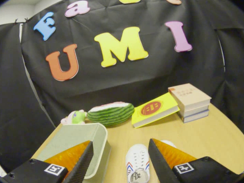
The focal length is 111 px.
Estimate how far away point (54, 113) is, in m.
0.992
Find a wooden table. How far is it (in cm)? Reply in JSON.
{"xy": [205, 136], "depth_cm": 35.8}
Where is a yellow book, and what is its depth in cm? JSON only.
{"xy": [154, 109], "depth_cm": 59.2}
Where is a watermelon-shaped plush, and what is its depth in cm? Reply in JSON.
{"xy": [110, 113], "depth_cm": 61.0}
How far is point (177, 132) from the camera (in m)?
0.461
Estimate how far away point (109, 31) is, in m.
0.705
